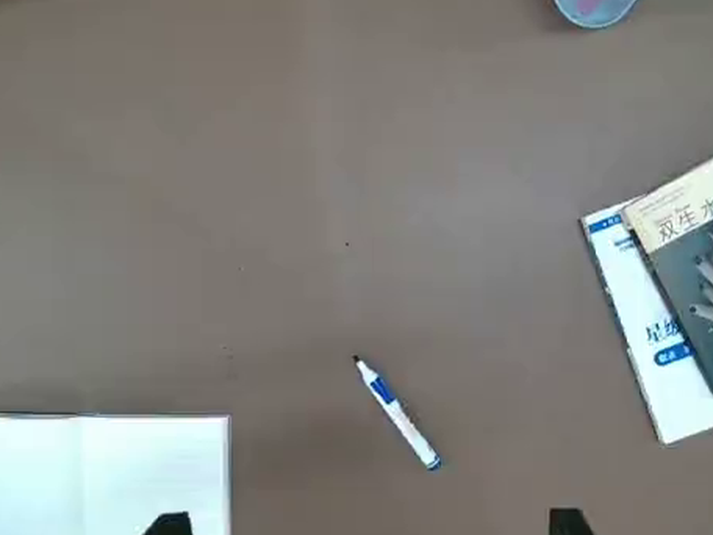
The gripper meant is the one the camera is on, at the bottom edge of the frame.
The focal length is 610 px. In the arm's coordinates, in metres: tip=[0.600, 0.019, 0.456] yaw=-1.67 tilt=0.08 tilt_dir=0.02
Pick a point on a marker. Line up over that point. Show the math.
Marker: pixel (371, 377)
Going straight down, the gripper lands at: (407, 340)
Error right in the picture ≈ -0.036 m
Error up in the picture ≈ -0.035 m
Picture right, in the arm's axes = (cos(yaw), sin(yaw)) = (cos(-1.67), sin(-1.67)) = (-0.099, -0.995)
Picture up, in the arm's axes = (-sin(yaw), cos(yaw)) = (0.995, -0.099)
Move = error right × picture right + error up × picture up = -0.036 × (-0.099, -0.995) + (-0.035) × (0.995, -0.099) = (-0.031, 0.039) m
Goal = tip + move = (0.600, 0.019) + (-0.031, 0.039) = (0.569, 0.058) m
Length of the move = √((-0.031)² + 0.039²) = 0.050 m
Already lined up (within 0.02 m)? 0.050 ≥ 0.02, so no
